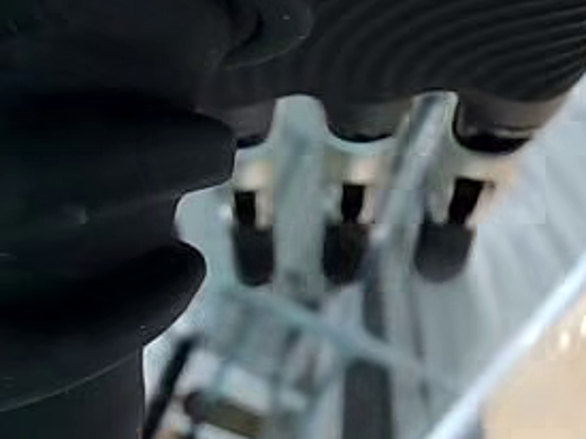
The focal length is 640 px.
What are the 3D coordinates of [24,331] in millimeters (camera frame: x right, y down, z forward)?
(-21, 9, 49)

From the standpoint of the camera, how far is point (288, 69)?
0.092m

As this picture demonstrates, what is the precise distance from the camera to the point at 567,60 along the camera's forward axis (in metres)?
0.095

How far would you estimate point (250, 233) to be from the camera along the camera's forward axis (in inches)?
6.04

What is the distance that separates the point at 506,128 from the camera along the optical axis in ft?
0.373

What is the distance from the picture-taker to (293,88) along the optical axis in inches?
3.80

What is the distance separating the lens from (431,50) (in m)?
0.090

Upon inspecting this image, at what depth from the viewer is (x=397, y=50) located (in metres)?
0.090

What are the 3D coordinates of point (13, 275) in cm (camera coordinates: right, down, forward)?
(-2.2, 0.4, 5.0)

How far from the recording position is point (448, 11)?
84 millimetres

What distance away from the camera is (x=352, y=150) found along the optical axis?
0.421 ft
